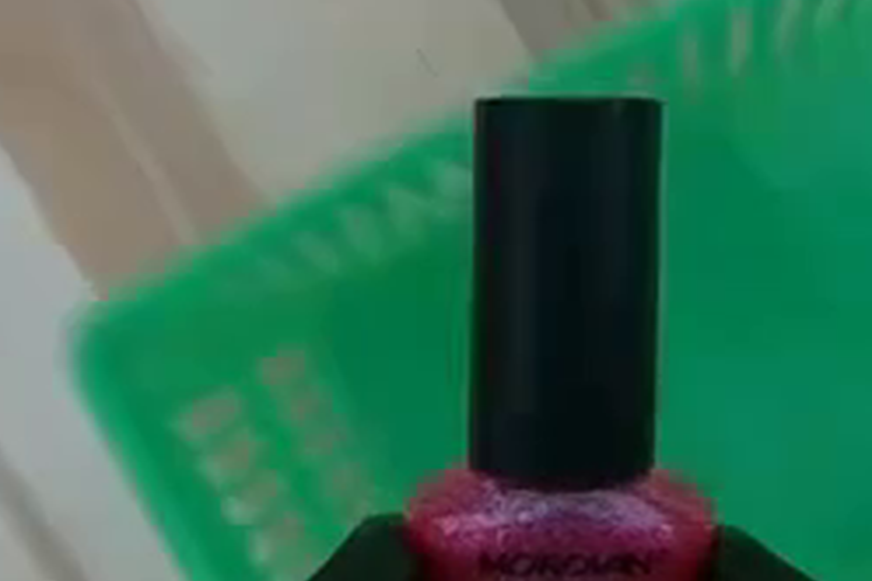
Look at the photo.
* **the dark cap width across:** 14 mm
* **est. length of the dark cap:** 29 mm
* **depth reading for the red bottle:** 87 mm
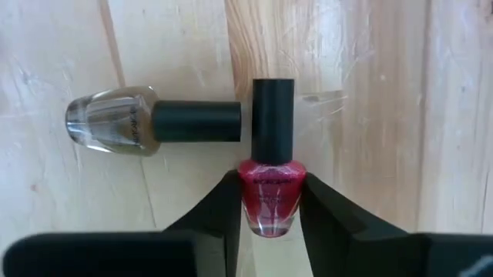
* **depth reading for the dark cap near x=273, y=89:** 85 mm
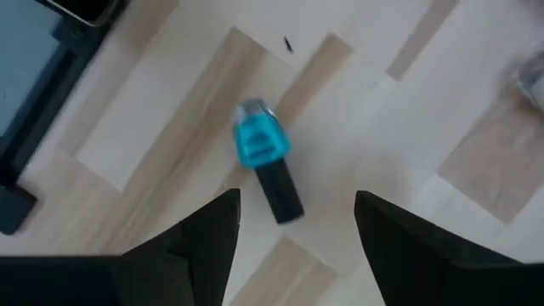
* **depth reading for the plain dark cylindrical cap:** 136 mm
